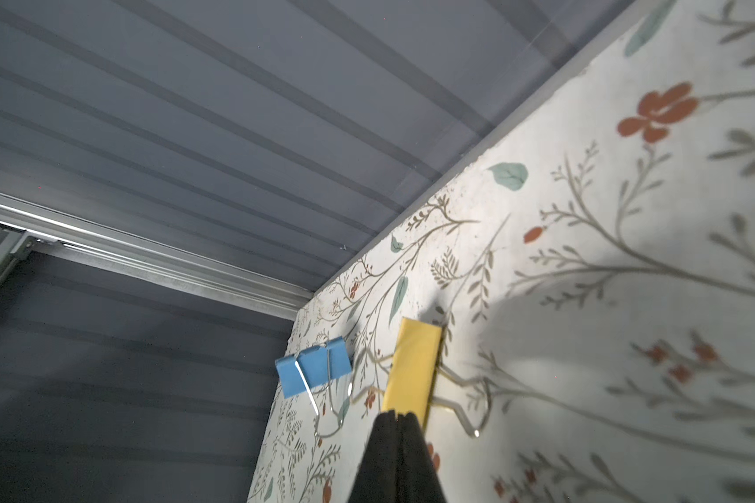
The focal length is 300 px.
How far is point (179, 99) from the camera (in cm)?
21.2
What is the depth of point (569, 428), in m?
0.08
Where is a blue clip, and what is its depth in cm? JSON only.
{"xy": [328, 355], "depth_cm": 21.9}
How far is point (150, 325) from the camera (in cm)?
43.0
